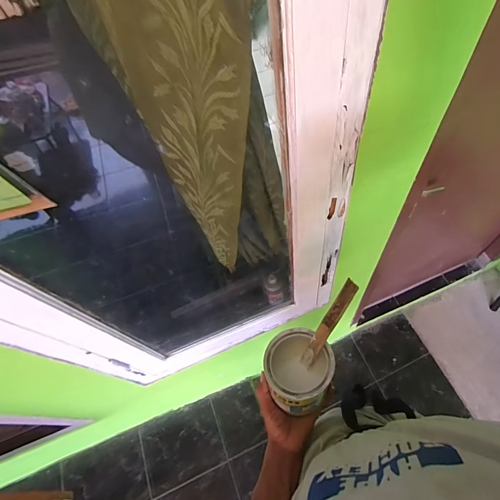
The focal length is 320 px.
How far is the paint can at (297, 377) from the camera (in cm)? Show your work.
Opposite edges: (298, 327), (298, 416)
Physical size ~ 14.3 cm
Size in the image = 416 - 327 = 89 px
Depth = focal length * physical size / size in the image = 320 * 14.3 / 89 = 51.4 cm
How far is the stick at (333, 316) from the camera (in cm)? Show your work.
Opposite edges: (353, 282), (304, 364)
Physical size ~ 14.4 cm
Size in the image = sqrt((353 - 304)**2 + (364 - 282)**2) = 96 px
Depth = focal length * physical size / size in the image = 320 * 14.4 / 96 = 48.0 cm
